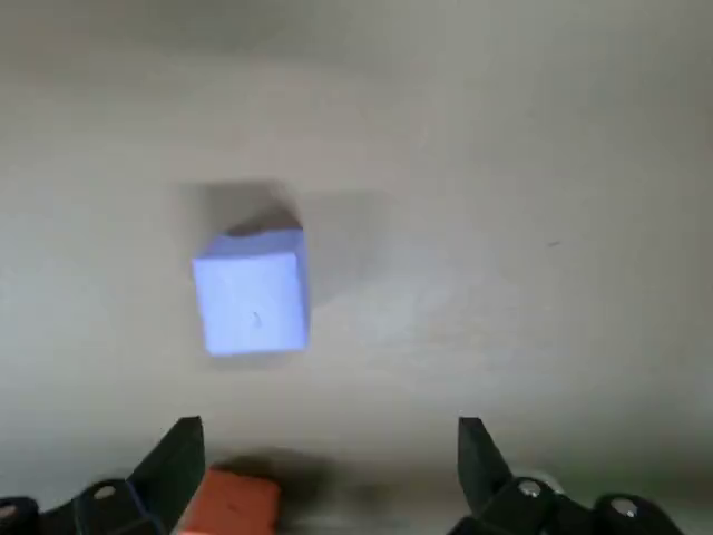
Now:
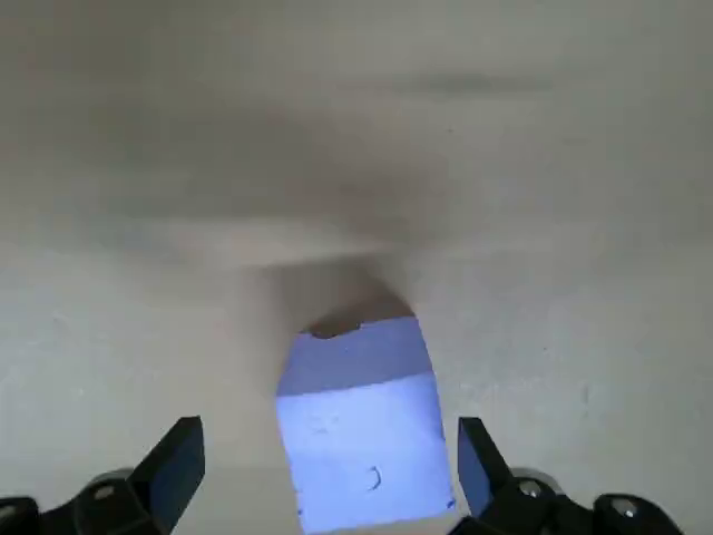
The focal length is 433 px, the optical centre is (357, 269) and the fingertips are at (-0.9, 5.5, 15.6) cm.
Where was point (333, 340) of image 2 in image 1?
[242, 239]
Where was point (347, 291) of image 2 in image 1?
[254, 207]
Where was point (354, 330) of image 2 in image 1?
[258, 235]
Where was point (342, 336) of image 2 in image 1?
[248, 237]
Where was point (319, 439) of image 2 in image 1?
[221, 287]
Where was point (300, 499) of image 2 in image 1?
[206, 324]
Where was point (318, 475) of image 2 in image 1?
[220, 309]
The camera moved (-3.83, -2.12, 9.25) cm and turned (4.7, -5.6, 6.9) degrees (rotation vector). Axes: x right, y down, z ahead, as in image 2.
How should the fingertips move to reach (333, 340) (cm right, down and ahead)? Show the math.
Match in image 1: (242, 239)
Lens distortion: small
Corrected for the turn = (242, 239) rotated by (-4.7, 5.6, -6.9) degrees = (286, 286)
Shift in y = 286 - 340 = -54 px
Pixels from centre = 286 - 269 = 17 px
Depth = (focal length * move down - pixels from centre * move ahead) / shift = (433 * (-2.12) - 17 * 9.25) / (-54) = (-917.96 - 157.25) / (-54) = -1075.21 / (-54) = 19.9 cm
Right of the camera = (x - centre x) * depth / focal length = (333 - 357) * 19.9 / 433 = -1.1 cm
Down from the camera = (y - centre y) * depth / focal length = (340 - 269) * 19.9 / 433 = 3.3 cm
Offset = (right, down, depth) - fingertips = (-1.1, 3.3, 19.9) - (-0.9, 5.5, 15.6) = (-0.2, -2.2, 4.3) cm
Between the fingers? no
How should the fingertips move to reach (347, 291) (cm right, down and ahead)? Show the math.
Match in image 1: (254, 207)
Lens distortion: small
Corrected for the turn = (254, 207) rotated by (-4.7, 5.6, -6.9) degrees = (294, 254)
Shift in x = 294 - 347 = -53 px
Pixels from centre = 294 - 357 = -63 px
Depth = (focal length * move right - pixels from centre * move ahead) / shift = (433 * (-3.83) - (-63) * 9.25) / (-53) = (-1658.39 - (-582.75)) / (-53) = -1075.64 / (-53) = 20.3 cm
Right of the camera = (x - centre x) * depth / focal length = (347 - 357) * 20.3 / 433 = -0.5 cm
Down from the camera = (y - centre y) * depth / focal length = (291 - 269) * 20.3 / 433 = 1.0 cm
Offset = (right, down, depth) - fingertips = (-0.5, 1.0, 20.3) - (-0.9, 5.5, 15.6) = (0.4, -4.5, 4.7) cm
Between the fingers? no
